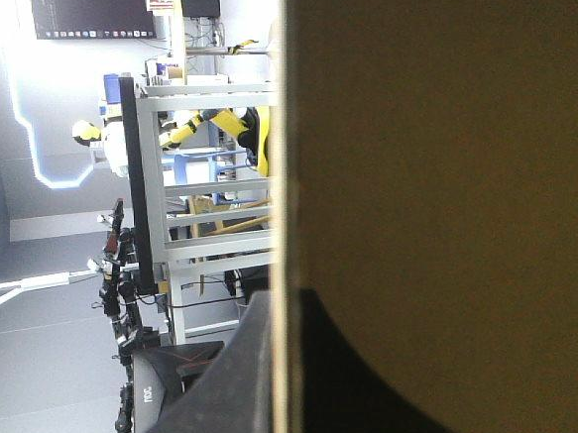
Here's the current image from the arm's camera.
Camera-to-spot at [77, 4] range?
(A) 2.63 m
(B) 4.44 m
(B) 4.44 m
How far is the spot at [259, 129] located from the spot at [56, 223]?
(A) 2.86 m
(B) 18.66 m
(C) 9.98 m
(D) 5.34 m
(A) 2.86 m
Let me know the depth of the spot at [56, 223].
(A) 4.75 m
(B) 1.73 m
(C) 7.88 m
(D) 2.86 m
(A) 4.75 m
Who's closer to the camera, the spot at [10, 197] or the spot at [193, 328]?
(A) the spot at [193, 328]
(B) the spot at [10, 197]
(A) the spot at [193, 328]
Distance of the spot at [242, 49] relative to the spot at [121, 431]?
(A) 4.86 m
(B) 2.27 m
(B) 2.27 m
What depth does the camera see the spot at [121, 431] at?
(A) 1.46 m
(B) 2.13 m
(B) 2.13 m
